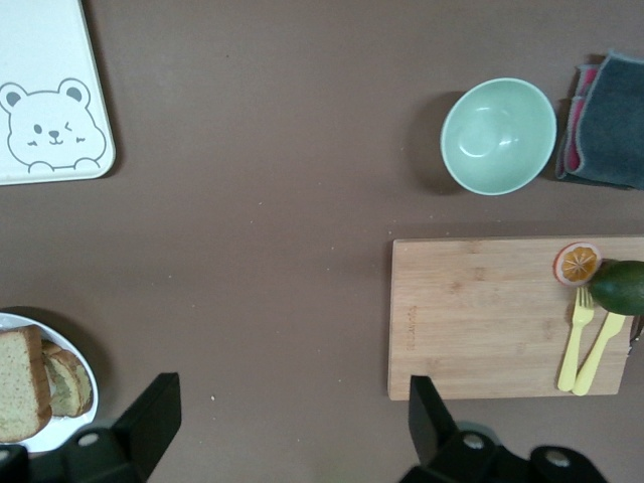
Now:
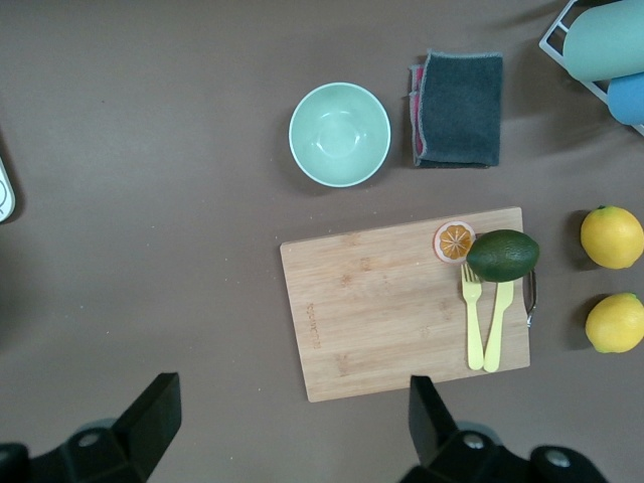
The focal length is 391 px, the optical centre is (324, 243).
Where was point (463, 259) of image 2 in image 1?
[582, 282]
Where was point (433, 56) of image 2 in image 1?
[611, 58]
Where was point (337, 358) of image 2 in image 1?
[428, 362]
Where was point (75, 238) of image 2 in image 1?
[174, 204]
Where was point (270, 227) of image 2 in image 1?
[385, 221]
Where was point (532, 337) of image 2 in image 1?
[629, 367]
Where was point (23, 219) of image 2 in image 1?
[121, 175]
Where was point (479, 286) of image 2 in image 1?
[592, 312]
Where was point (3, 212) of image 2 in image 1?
[101, 166]
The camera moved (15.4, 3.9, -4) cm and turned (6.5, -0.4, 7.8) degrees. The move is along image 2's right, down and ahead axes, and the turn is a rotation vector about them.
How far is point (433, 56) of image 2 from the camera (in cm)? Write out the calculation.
Same point in image 1: (611, 58)
Lens distortion: small
With the camera's turn undone = (611, 58) rotated by (-6.5, 0.4, -7.8) degrees = (577, 74)
Parallax in x = 577 - 433 = 144 px
Pixels from centre = 577 - 324 = 253 px
Depth = (focal length × move right - pixels from centre × move ahead) / parallax = (391 × 15.4 - 253 × (-4)) / 144 = (6021.4 - (-1012)) / 144 = 7033.4 / 144 = 48.8 cm
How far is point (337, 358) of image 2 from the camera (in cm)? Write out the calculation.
Same point in image 1: (428, 362)
Lens distortion: small
With the camera's turn undone = (428, 362) rotated by (-6.5, 0.4, -7.8) degrees = (454, 396)
Parallax in x = 454 - 337 = 117 px
Pixels from centre = 454 - 324 = 130 px
Depth = (focal length × move right - pixels from centre × move ahead) / parallax = (391 × 15.4 - 130 × (-4)) / 117 = (6021.4 - (-520)) / 117 = 6541.4 / 117 = 55.9 cm
